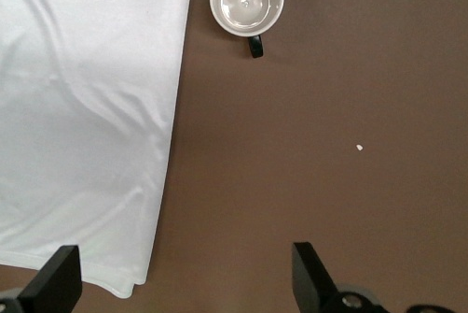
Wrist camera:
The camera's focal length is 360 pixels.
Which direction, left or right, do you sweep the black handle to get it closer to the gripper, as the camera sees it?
left
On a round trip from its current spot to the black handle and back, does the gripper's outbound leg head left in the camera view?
no
